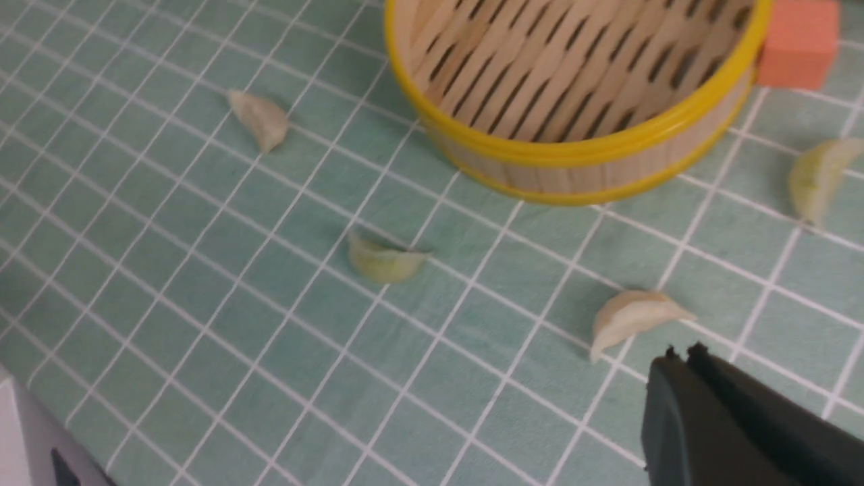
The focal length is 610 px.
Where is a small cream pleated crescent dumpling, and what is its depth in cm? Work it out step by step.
Location: (637, 309)
Edges: (623, 291), (640, 332)
Span in the image = sqrt((640 - 623)^2 + (332 - 291)^2) = 44 px
True span ≈ 2.3 cm
Depth = focal length * true span / span in the image = 610 * 2.3 / 44 = 31.9 cm
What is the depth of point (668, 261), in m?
0.352
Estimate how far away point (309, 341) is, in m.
0.395
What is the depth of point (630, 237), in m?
0.362
